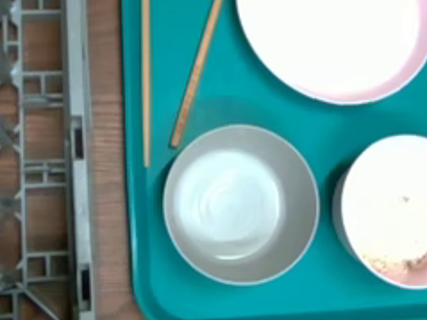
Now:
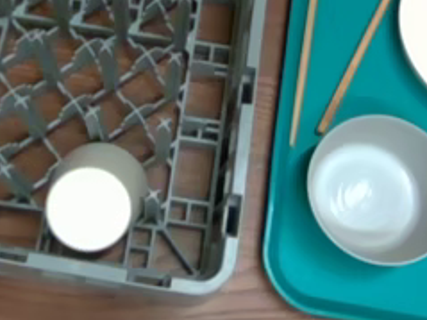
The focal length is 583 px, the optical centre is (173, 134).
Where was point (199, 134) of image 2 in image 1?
[44, 178]
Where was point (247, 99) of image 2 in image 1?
[79, 151]
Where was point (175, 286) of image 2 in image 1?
out of view
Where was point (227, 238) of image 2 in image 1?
[83, 310]
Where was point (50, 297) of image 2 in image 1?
out of view
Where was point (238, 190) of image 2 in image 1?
[84, 259]
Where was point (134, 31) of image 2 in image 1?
out of view
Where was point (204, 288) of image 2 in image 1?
out of view
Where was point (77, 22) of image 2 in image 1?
out of view
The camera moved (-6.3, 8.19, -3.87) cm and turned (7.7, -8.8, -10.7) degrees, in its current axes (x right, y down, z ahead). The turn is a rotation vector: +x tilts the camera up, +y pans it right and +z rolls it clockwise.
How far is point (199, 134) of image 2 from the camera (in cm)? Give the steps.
In image 1: (44, 178)
Lens distortion: small
Without the rotation = (44, 178) rotated by (-7.7, 8.8, 10.7) degrees = (121, 239)
Disparity in y = 239 - 134 = 105 px
Pixels from centre = 239 - 134 = 105 px
Depth = (focal length * move down - pixels from centre * move ahead) / disparity = (583 * 8.19 - 105 * (-3.87)) / 105 = (4774.77 - (-406.35)) / 105 = 5181.12 / 105 = 49.3 cm
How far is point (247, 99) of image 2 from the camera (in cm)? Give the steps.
In image 1: (79, 151)
Lens distortion: small
Without the rotation = (79, 151) rotated by (-7.7, 8.8, 10.7) degrees = (160, 220)
Disparity in y = 220 - 99 = 121 px
Pixels from centre = 220 - 134 = 86 px
Depth = (focal length * move down - pixels from centre * move ahead) / disparity = (583 * 8.19 - 86 * (-3.87)) / 121 = (4774.77 - (-332.82)) / 121 = 5107.59 / 121 = 42.2 cm
